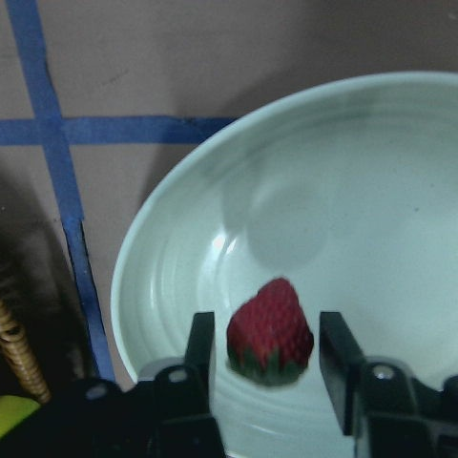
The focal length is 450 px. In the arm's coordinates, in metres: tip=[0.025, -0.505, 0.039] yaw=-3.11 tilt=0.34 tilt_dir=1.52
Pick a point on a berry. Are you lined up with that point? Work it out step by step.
Berry: pixel (271, 331)
Going straight down, the gripper lands at: (268, 335)
Error right in the image ≈ 0.000 m
Error up in the image ≈ 0.014 m
Image right, in the arm's axes = (cos(yaw), sin(yaw)) = (cos(-3.11), sin(-3.11)) = (-1.000, -0.032)
Image up, in the arm's axes = (-sin(yaw), cos(yaw)) = (0.032, -1.000)
Move = error right × image right + error up × image up = 0.000 × (-1.000, -0.032) + 0.014 × (0.032, -1.000) = (0.000, -0.014) m
Goal = tip + move = (0.025, -0.505) + (0.000, -0.014) = (0.025, -0.519) m
Length of the move = √(0.000² + (-0.014)²) = 0.014 m
Lined up (within 0.02 m)? 0.014 < 0.02, so yes
